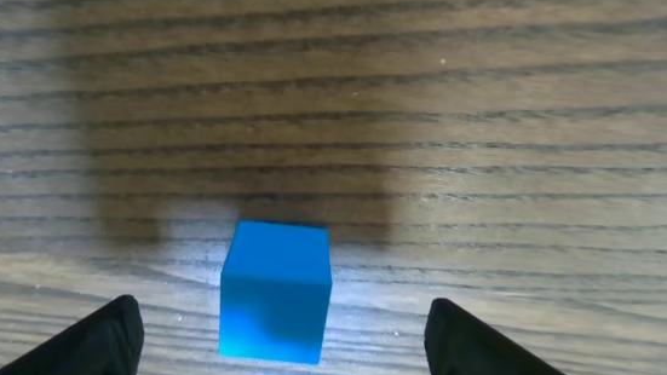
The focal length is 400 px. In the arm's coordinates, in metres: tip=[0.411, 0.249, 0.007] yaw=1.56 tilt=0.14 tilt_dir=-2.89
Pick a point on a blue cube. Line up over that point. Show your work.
Blue cube: at (275, 290)
Where the gripper would land: (282, 318)
Gap right in the image ~ -0.001 m
Gap up in the image ~ 0.011 m
Image right, in the arm's axes = (cos(yaw), sin(yaw)) = (cos(1.56), sin(1.56)) = (0.011, 1.000)
Image up, in the arm's axes = (-sin(yaw), cos(yaw)) = (-1.000, 0.011)
Move = gap right * image right + gap up * image up = -0.001 * (0.011, 1.000) + 0.011 * (-1.000, 0.011) = (-0.011, -0.001) m
Target = tip + move = (0.411, 0.249) + (-0.011, -0.001) = (0.400, 0.248) m
Distance to move = sqrt((-0.011)**2 + (-0.001)**2) = 0.011 m
Already lined up (within 0.02 m)? 0.011 < 0.02, so yes
